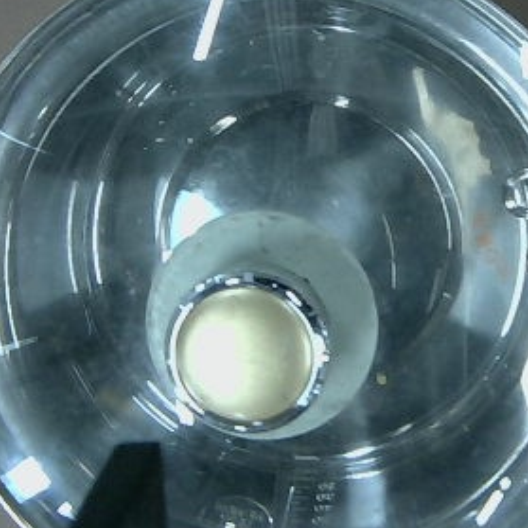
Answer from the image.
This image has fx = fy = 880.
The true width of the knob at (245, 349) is 6.9 centimetres.
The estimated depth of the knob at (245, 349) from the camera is 23.5 centimetres.
